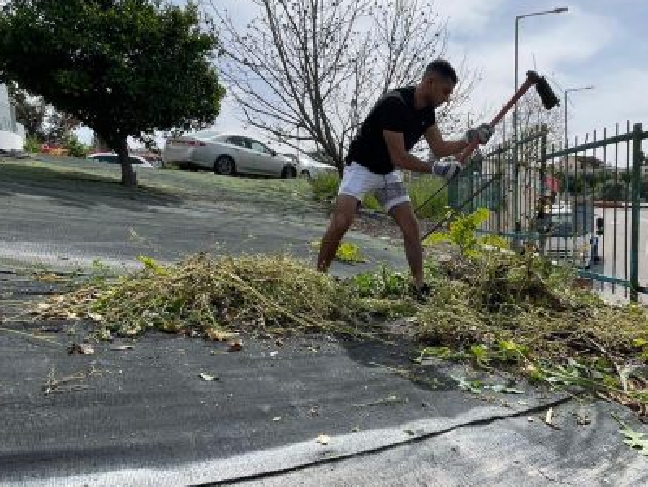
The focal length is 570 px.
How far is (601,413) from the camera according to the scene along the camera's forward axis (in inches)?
81.5

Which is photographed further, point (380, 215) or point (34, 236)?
point (380, 215)

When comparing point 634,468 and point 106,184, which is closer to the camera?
point 634,468

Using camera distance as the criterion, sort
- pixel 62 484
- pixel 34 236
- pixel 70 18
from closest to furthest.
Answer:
pixel 62 484 → pixel 34 236 → pixel 70 18

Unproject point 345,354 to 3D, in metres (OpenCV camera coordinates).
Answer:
(0.11, 0.52, 2.64)

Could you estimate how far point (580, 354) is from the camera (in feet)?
8.86

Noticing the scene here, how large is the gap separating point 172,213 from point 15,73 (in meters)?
4.46

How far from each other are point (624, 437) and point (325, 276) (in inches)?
75.5

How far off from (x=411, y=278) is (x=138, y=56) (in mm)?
7938

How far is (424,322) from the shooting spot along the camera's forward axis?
115 inches

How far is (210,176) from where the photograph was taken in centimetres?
1565

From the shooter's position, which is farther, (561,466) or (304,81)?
(304,81)

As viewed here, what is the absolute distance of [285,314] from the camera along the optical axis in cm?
298

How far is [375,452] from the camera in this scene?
1.73 metres

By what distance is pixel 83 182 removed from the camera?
1023 centimetres

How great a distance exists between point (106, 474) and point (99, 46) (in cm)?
933

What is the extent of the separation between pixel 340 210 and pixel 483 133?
1.22 meters

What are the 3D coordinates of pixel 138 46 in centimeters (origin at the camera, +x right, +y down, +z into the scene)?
(-297, -322, 1006)

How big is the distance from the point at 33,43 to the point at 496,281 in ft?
29.4

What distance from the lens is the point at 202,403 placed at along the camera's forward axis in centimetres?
199

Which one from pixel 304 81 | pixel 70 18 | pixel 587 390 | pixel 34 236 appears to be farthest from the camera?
pixel 304 81

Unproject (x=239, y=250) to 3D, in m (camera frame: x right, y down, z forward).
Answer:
(-0.73, 0.08, 5.24)

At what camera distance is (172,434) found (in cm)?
177
